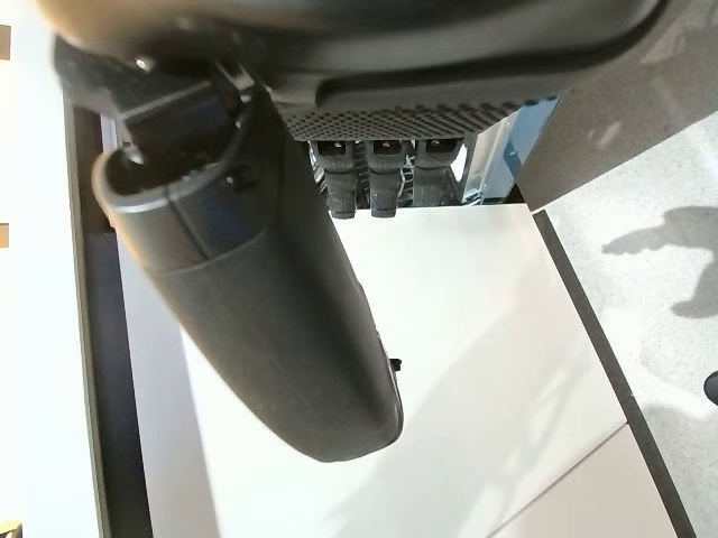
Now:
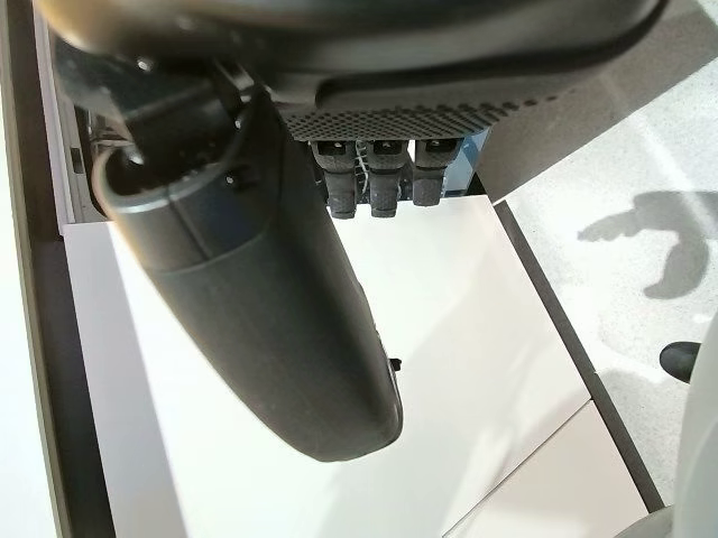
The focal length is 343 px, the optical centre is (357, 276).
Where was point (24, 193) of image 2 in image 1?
[81, 186]
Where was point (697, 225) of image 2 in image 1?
out of view
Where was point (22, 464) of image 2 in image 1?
[67, 448]
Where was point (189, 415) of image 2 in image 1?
[222, 409]
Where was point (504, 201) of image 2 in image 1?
[543, 210]
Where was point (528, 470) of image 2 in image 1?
[557, 493]
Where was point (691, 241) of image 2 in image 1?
out of view
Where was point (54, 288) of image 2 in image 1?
[105, 279]
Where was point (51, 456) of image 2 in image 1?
[94, 441]
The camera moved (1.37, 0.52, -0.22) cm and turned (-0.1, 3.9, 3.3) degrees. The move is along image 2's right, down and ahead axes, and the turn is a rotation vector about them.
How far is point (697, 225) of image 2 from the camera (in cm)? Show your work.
In image 1: out of view, so can't triangulate
Depth by eye ~ 63.0 cm
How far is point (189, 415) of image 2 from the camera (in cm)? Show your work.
In image 1: (222, 409)
Lens distortion: small
Corrected for the turn = (222, 409) rotated by (0.1, -3.9, -3.3) degrees = (203, 421)
Parallax in x = 203 - 189 = 14 px
Pixels from centre = 203 - 357 = -154 px
Depth = (focal length * move right - pixels from centre * move ahead) / parallax = (343 * 1.37 - (-154) * (-0.22)) / 14 = (469.91 - 33.88) / 14 = 436.03 / 14 = 31.1 cm
